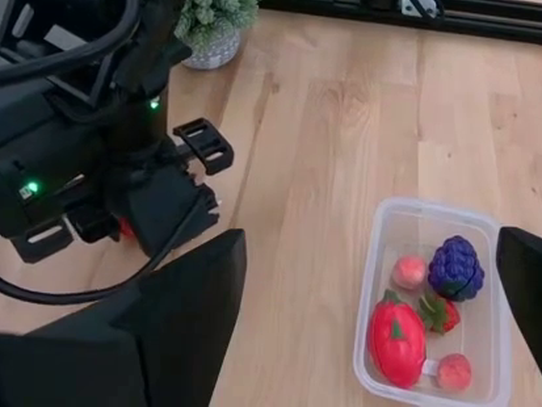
In camera coordinates, the pink fruit at [454, 366] has a depth of 0.353 m.
The lateral correction needed for the red fruit at [396, 327] is to the right.
The TCP must translate sideways to align with the small strawberry at [437, 309], by 0.082 m right.
The lateral offset of the pink fruit at [454, 366] from the gripper fingertips is 0.093 m right.
Only counting the approach direction, the red fruit at [396, 327] is forward of the fingertip plane by 0.179 m.
